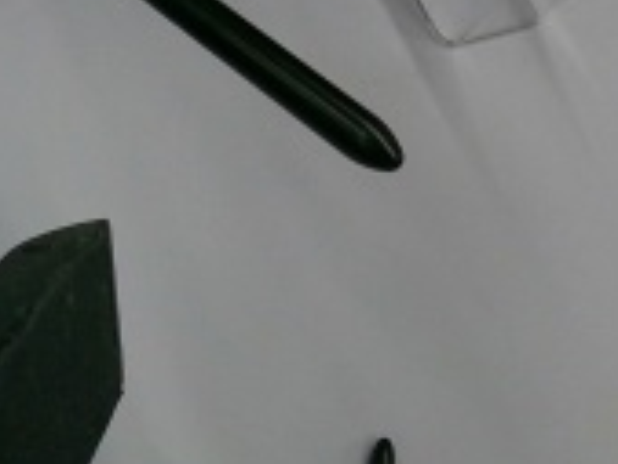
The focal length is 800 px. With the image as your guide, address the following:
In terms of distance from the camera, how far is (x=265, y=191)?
0.841 ft

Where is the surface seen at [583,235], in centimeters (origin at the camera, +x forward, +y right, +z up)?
(30.3, 10.6, -0.1)

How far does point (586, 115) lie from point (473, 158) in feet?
0.22

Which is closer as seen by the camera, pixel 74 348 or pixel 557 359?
pixel 74 348

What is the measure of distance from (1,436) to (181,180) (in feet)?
0.59

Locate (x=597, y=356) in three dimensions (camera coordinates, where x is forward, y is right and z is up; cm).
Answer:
(28.6, 10.5, -4.5)

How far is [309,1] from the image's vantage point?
289 millimetres

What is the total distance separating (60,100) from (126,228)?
4.4cm

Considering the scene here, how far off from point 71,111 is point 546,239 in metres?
0.17

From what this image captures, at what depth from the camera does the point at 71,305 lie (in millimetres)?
84

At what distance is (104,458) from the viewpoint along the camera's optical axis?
0.21 meters

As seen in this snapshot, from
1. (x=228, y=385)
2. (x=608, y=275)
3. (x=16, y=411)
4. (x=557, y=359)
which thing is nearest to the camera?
(x=16, y=411)

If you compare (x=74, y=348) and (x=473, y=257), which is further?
(x=473, y=257)

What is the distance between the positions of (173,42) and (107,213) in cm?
6.6

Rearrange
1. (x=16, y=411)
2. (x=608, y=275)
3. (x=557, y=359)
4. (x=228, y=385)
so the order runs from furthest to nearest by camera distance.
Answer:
(x=608, y=275)
(x=557, y=359)
(x=228, y=385)
(x=16, y=411)

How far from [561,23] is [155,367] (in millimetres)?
230

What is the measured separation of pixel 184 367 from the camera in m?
0.23

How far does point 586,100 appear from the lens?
329 mm

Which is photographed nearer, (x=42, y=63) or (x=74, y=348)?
(x=74, y=348)

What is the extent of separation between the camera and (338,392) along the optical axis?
0.796 ft

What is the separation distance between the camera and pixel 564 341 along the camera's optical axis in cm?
28.2

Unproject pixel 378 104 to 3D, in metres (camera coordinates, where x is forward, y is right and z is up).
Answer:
(0.286, 0.025, 0.046)

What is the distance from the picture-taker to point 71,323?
0.274ft
